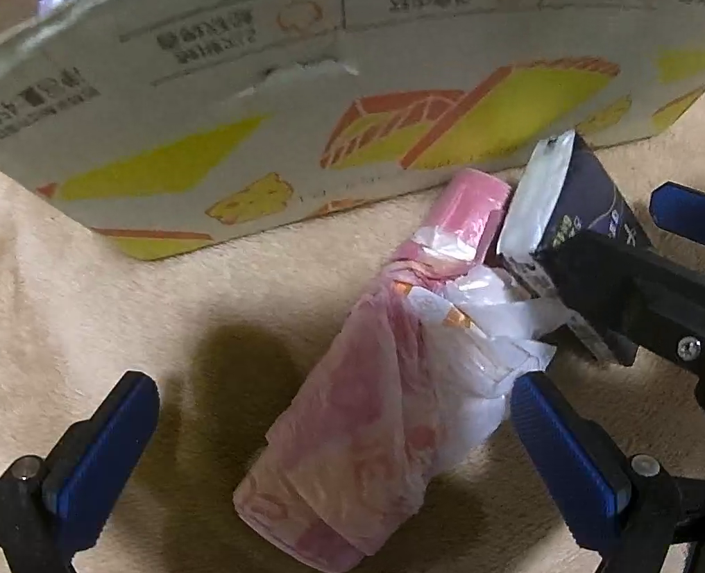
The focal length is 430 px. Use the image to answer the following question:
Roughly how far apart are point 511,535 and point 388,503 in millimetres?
54

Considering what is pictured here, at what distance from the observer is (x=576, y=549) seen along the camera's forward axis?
0.12 metres

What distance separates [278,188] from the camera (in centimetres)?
11.8

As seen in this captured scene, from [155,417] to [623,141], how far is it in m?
0.20

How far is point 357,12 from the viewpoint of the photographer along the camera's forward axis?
6.0cm

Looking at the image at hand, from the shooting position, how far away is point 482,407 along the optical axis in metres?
0.11

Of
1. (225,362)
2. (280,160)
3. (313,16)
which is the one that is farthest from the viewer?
(225,362)

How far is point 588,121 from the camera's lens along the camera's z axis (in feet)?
0.41

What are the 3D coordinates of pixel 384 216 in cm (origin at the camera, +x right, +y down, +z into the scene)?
(1.1, -2.5, 15.0)

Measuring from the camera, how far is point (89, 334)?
13.6cm

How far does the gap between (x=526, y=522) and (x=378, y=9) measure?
0.15 m

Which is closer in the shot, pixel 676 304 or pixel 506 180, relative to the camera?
pixel 676 304

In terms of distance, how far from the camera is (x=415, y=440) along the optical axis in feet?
0.36

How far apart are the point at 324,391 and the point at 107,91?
0.297 feet

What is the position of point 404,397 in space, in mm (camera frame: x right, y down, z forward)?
(14, 30, 112)

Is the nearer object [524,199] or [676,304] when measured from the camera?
[676,304]

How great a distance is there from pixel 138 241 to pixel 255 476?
8.1 cm

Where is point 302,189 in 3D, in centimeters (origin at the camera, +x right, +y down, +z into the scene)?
(-1.5, -2.8, 12.3)

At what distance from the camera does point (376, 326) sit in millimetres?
118

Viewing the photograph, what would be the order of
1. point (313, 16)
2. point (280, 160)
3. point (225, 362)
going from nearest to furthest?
point (313, 16) → point (280, 160) → point (225, 362)

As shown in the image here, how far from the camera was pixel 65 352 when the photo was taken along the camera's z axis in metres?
0.13

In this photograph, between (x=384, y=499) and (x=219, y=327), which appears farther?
(x=219, y=327)

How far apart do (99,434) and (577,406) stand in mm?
144
